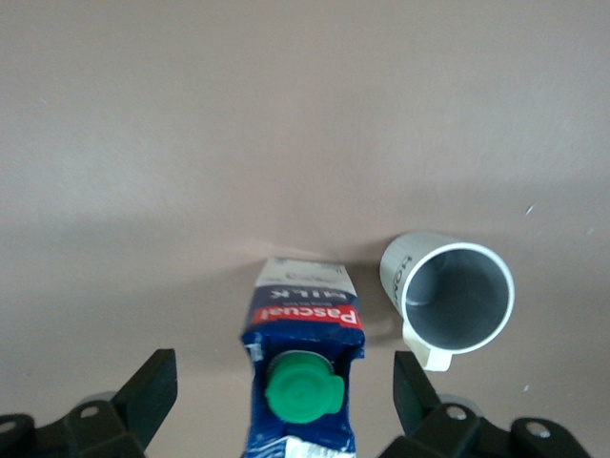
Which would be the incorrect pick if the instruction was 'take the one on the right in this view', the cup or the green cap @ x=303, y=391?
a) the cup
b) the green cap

b

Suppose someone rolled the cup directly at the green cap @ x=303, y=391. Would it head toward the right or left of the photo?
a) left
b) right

a

